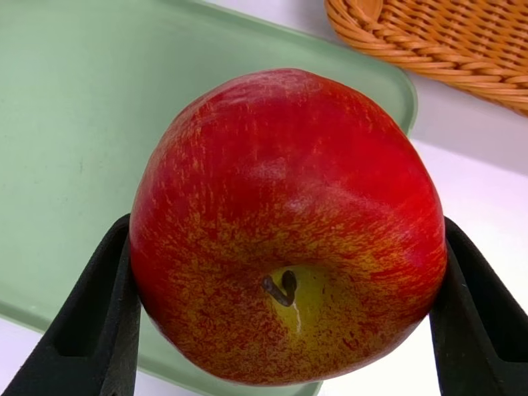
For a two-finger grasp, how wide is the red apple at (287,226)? ~6.5 centimetres
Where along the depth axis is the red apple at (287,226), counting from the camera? ~7.8 centimetres
